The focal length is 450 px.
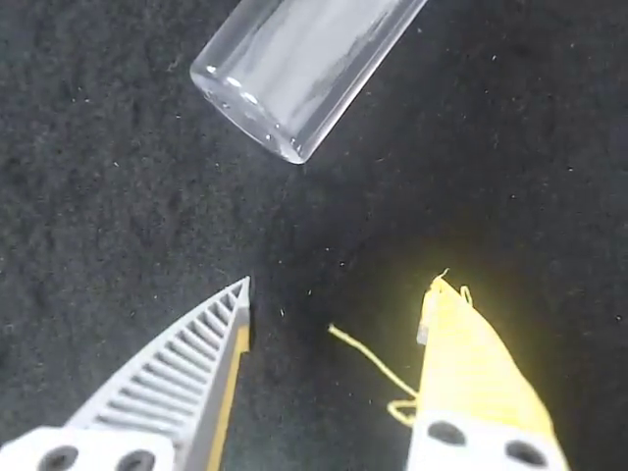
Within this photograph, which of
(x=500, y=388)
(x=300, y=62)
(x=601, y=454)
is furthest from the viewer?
(x=601, y=454)

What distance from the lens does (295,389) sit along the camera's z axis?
0.480ft

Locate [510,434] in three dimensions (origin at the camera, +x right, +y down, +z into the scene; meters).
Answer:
(0.034, 0.034, 0.074)

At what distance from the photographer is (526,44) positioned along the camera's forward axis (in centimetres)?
15.7

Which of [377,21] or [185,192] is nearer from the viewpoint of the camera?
[377,21]

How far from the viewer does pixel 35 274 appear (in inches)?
5.86

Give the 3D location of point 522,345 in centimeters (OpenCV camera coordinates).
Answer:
(7.3, 3.8, 14.8)

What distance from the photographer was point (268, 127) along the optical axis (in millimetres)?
121

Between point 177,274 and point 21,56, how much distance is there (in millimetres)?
94

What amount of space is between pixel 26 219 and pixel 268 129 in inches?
3.56

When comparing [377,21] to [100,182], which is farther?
[100,182]

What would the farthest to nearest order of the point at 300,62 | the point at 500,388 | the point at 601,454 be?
the point at 601,454
the point at 300,62
the point at 500,388

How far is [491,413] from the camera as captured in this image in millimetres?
82

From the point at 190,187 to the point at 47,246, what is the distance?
2.02 inches

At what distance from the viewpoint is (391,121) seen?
0.154m

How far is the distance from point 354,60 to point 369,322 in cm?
8.2

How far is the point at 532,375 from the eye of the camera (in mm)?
147

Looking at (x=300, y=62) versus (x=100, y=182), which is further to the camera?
(x=100, y=182)

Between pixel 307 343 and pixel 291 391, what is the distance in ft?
0.052

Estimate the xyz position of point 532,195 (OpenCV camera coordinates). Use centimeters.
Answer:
(7.8, -1.2, 15.2)

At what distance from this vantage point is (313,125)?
0.404 ft

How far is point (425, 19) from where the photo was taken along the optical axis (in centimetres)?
15.8

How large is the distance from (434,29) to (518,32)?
0.098 ft
